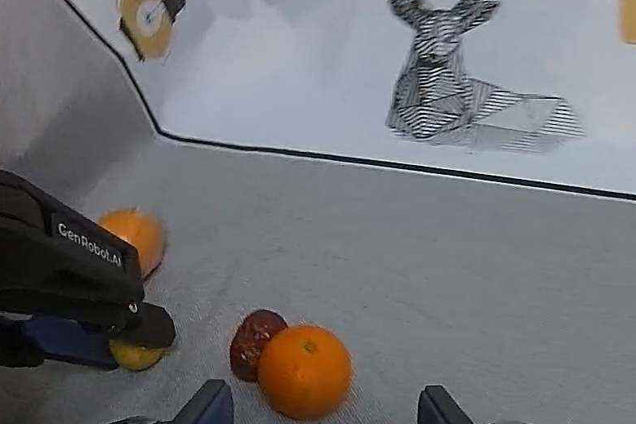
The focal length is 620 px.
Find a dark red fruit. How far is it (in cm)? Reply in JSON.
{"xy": [254, 344], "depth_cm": 26.0}
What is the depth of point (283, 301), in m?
0.30
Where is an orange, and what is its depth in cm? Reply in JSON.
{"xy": [304, 372], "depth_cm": 23.6}
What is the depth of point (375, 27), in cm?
42.2
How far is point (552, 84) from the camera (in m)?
0.37
